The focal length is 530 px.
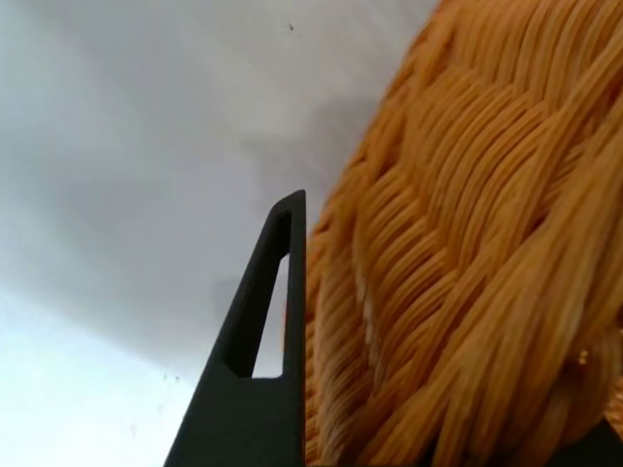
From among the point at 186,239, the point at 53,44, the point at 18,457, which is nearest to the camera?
the point at 53,44

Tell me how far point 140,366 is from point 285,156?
101 millimetres

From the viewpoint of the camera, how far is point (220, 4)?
134 millimetres

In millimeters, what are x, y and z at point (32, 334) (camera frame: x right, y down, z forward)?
(-94, 34, 182)

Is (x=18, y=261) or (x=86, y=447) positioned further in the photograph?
(x=86, y=447)

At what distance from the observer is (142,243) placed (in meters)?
0.17

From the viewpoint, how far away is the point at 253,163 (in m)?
0.16

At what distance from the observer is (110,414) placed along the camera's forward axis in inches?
8.49

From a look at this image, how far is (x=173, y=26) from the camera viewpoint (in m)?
0.14

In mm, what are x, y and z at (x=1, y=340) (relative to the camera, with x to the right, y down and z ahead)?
(-104, 36, 181)

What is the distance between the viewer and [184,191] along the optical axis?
6.42 inches

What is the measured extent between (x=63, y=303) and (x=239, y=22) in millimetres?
108

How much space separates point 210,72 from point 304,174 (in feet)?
0.14

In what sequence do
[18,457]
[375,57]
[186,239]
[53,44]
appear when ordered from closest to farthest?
[53,44]
[375,57]
[186,239]
[18,457]

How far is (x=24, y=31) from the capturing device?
0.420 ft

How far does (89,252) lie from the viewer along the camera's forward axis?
16.8 cm

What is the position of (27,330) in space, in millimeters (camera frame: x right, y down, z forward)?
(-95, 33, 181)

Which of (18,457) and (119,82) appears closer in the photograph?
(119,82)

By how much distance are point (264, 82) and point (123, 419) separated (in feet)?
0.50

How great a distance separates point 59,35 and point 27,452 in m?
0.17

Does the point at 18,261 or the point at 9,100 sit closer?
the point at 9,100

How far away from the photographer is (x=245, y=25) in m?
0.14
